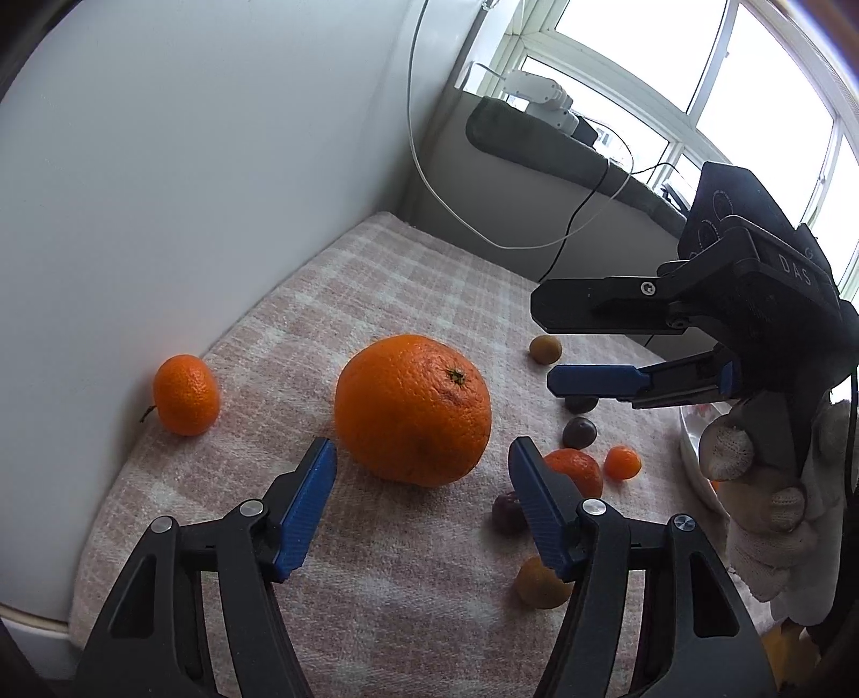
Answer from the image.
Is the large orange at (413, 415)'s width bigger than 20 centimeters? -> No
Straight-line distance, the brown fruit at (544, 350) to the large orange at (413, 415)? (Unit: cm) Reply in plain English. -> I'd say 17.4 centimeters.
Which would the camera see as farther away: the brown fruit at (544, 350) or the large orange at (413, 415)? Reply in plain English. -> The brown fruit, I'd say.
